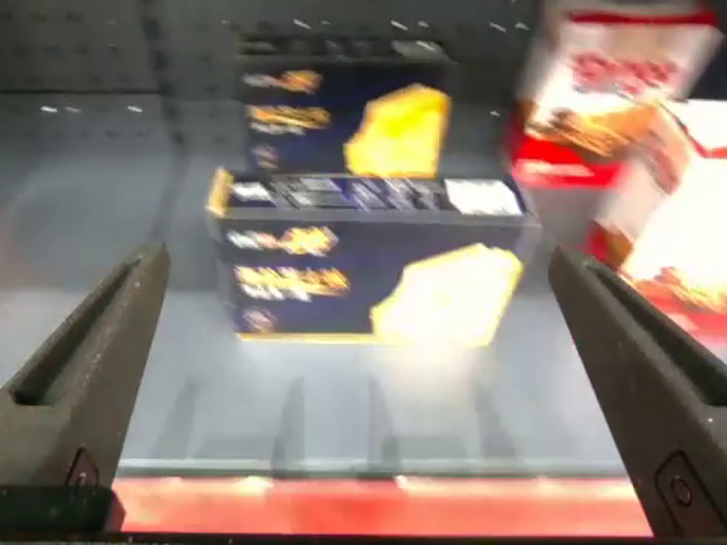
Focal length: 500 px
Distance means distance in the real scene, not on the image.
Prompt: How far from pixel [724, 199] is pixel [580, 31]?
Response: around 18.6 centimetres

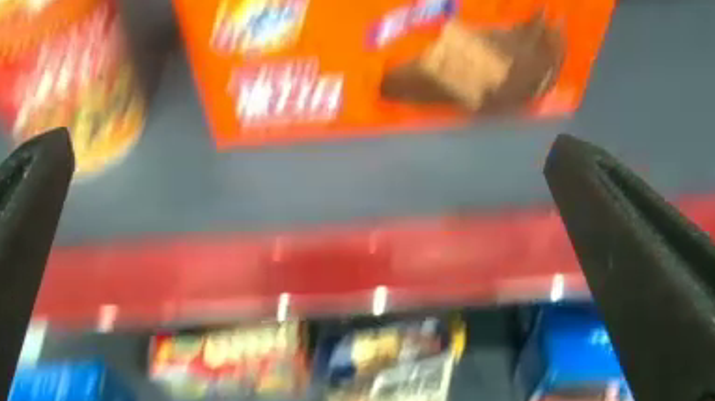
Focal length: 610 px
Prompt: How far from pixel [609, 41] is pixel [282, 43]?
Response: around 18.7 centimetres

